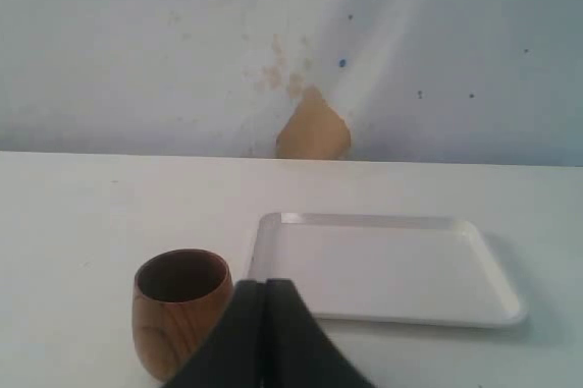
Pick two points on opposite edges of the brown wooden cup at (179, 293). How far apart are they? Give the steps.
Actual size ≈ 8.6 cm
Opposite edges: (137, 352), (210, 252)
Size in the image = √((210 − 137)² + (352 − 252)²) = 124 px
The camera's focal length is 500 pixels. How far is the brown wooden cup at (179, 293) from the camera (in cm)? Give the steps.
Distance = focal length × actual size ÷ size in the image = 500 × 8.6 ÷ 124 = 34.7 cm
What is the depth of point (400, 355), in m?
0.38
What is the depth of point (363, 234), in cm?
54.1
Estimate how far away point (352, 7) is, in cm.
68.0
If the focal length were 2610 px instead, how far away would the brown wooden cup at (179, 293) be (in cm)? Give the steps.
Distance = focal length × actual size ÷ size in the image = 2610 × 8.6 ÷ 124 = 181.0 cm
